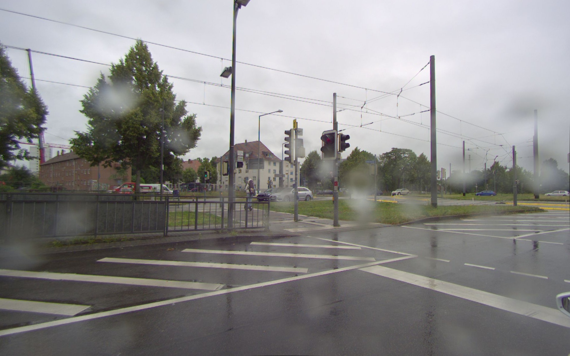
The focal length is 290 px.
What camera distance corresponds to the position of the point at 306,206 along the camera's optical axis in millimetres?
18101

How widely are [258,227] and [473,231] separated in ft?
20.6

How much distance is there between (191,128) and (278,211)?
17626 mm

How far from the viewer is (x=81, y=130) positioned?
25931 mm

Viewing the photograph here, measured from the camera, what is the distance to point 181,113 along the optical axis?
30.2 meters

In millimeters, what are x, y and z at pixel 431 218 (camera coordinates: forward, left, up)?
(11467, -5660, -1454)

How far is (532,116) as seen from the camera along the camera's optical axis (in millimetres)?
29414

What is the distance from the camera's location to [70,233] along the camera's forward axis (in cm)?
613

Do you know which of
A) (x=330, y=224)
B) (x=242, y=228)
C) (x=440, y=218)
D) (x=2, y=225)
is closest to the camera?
(x=2, y=225)

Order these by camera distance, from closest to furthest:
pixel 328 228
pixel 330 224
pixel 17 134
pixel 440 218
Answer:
pixel 328 228 < pixel 330 224 < pixel 440 218 < pixel 17 134

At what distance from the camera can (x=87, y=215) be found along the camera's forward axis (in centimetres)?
631

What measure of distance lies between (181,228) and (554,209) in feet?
59.5

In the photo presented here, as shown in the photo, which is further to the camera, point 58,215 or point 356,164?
point 356,164

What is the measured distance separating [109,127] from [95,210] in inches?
986

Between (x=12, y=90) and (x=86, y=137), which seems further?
(x=86, y=137)

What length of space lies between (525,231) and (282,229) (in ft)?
23.4

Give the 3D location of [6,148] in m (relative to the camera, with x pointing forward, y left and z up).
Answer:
(24.11, 23.11, 2.53)

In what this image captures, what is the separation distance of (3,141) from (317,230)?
2910cm

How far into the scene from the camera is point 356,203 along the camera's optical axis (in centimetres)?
2175

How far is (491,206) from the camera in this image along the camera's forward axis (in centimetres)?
1489

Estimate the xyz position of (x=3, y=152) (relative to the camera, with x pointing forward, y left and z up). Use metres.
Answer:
(24.06, 23.39, 2.23)

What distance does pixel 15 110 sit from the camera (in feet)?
74.8
